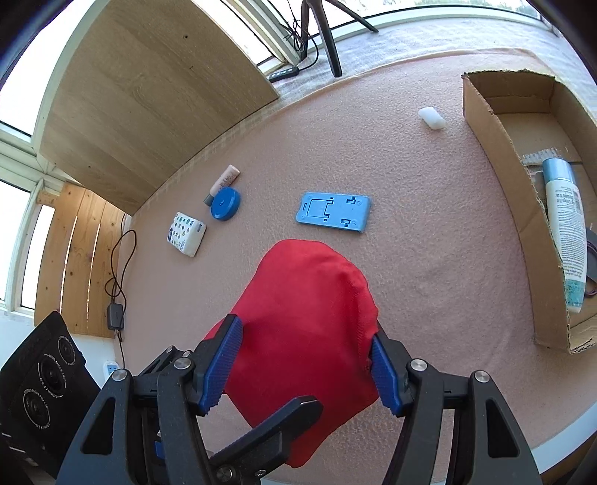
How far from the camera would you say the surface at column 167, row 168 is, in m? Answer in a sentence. The surface at column 167, row 168 sits 0.44 m from the camera.
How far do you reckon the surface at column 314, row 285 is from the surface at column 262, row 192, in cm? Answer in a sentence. Measured point to point, the surface at column 314, row 285 and the surface at column 262, row 192 are 21 cm apart.
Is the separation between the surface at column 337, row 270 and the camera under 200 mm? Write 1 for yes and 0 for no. 1
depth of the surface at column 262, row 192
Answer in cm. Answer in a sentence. Measured from the camera, the surface at column 262, row 192 is 29 cm away.
